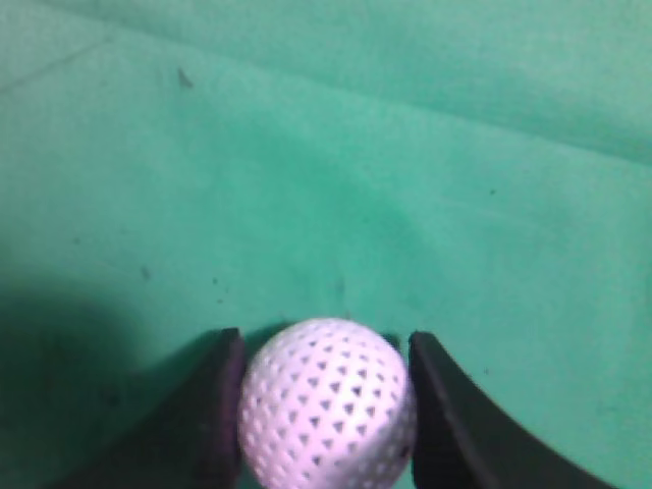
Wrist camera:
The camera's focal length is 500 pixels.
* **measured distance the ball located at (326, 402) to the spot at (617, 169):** 0.096 m
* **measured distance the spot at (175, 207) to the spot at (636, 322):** 0.130 m
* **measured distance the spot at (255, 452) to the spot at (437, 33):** 0.103 m
